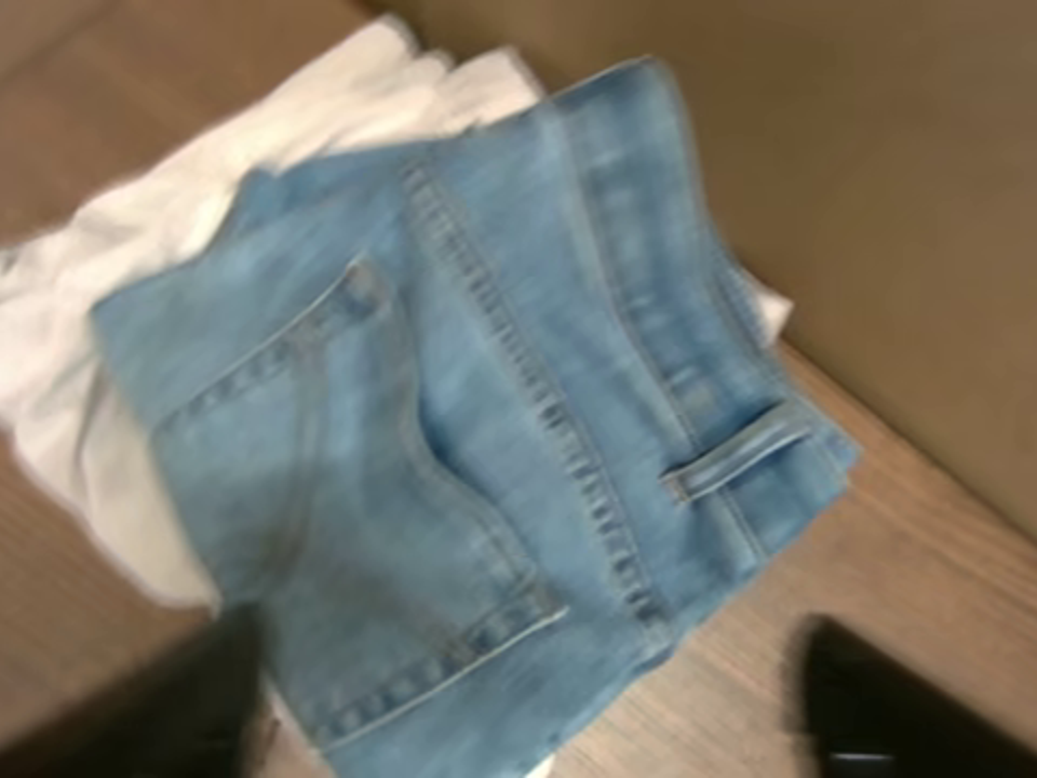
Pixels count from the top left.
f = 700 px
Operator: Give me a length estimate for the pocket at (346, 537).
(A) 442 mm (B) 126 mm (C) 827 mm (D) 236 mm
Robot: (B) 126 mm
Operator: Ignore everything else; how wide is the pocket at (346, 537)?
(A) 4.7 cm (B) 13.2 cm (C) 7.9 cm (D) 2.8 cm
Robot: (C) 7.9 cm
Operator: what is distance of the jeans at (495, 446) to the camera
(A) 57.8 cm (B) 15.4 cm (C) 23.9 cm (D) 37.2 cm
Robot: (C) 23.9 cm
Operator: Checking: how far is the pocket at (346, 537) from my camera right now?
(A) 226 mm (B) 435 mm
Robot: (A) 226 mm
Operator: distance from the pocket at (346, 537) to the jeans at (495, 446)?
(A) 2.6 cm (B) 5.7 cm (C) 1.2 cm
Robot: (B) 5.7 cm
